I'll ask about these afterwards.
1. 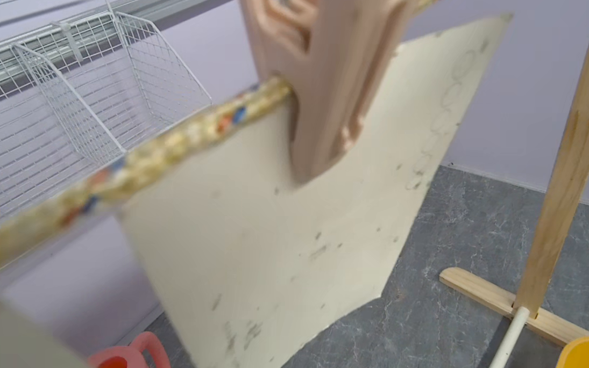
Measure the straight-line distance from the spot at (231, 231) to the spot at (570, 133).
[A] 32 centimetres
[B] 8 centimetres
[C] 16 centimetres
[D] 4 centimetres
[A]
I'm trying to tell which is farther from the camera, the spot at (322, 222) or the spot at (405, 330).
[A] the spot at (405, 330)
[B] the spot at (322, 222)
[A]
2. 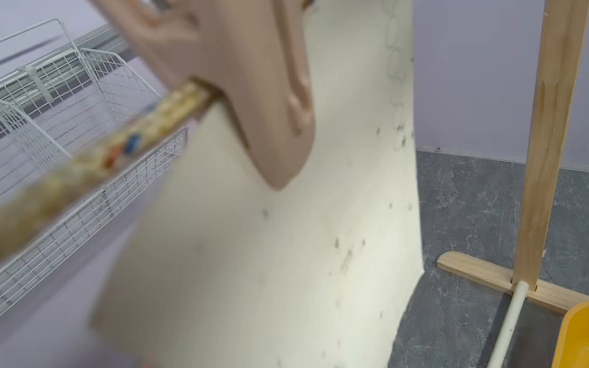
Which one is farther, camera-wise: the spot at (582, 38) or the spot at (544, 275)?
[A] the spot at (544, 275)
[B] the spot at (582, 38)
[A]
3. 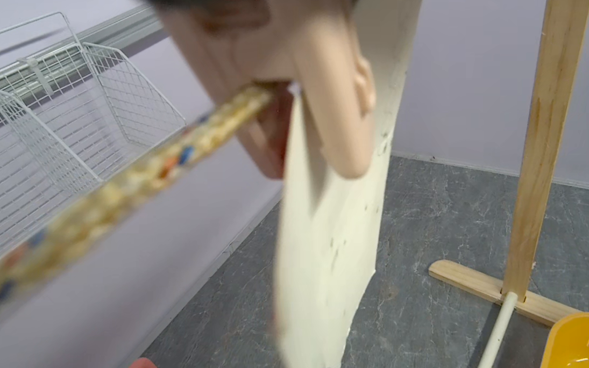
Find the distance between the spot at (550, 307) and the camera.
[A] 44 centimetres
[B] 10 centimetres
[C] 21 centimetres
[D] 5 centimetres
[A]
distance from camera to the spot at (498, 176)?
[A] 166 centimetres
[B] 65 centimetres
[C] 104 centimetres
[B]
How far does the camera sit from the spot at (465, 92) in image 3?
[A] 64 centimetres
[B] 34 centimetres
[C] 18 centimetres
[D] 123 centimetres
[A]
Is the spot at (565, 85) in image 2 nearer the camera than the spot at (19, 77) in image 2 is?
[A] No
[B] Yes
[B]
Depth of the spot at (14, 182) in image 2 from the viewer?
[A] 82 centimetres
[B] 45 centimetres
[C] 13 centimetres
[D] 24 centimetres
[B]
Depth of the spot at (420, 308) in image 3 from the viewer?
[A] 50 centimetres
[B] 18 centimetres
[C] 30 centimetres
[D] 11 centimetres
[A]
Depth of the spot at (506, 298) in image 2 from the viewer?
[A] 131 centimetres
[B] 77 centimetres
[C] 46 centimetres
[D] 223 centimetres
[C]
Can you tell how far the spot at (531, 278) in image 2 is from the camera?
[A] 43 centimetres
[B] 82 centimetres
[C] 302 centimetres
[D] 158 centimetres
[A]
